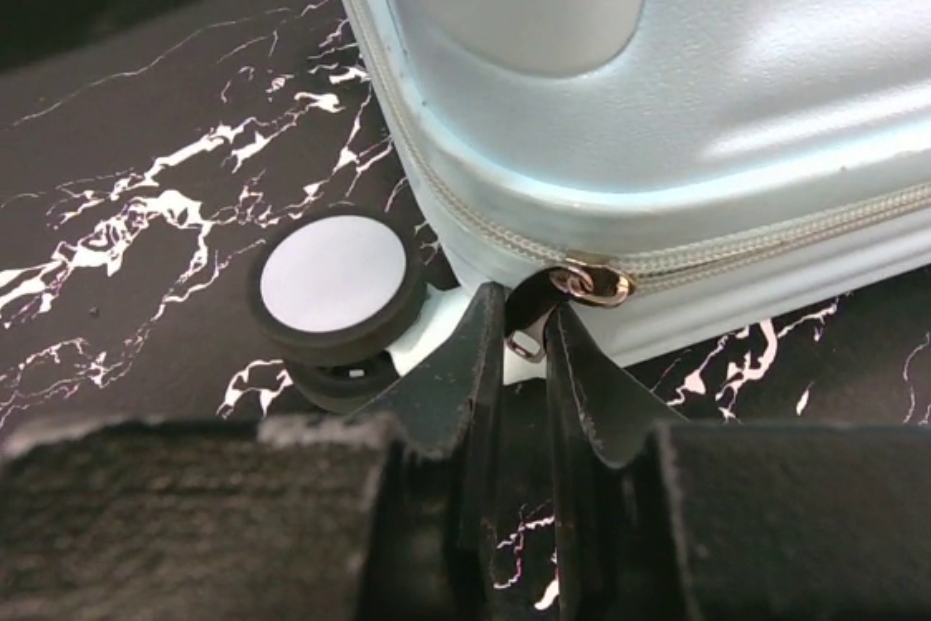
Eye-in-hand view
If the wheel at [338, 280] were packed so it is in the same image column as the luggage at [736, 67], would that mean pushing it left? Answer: No.
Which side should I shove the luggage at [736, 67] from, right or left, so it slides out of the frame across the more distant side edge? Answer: Right.
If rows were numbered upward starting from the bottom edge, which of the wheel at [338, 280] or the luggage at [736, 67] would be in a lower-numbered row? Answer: The wheel.
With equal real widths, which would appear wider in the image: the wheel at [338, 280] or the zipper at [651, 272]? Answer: The zipper.
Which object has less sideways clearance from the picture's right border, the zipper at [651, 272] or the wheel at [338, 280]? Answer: The zipper.
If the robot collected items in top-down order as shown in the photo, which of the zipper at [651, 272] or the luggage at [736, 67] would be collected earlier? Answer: The luggage.
